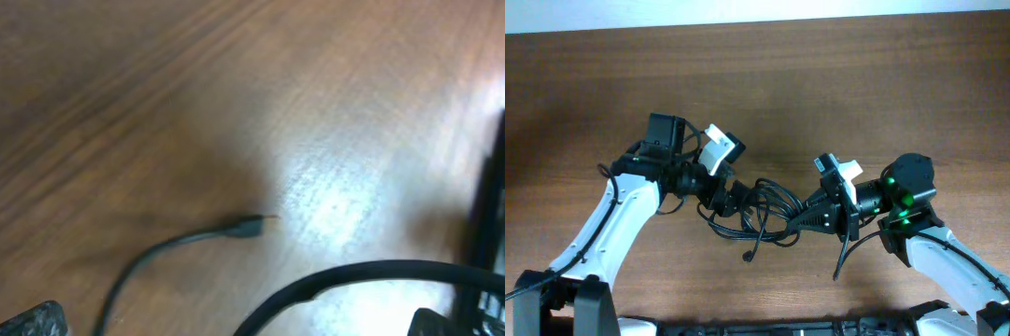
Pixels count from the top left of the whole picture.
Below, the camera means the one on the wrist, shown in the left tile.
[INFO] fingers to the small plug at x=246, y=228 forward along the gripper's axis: 5.7 inches.
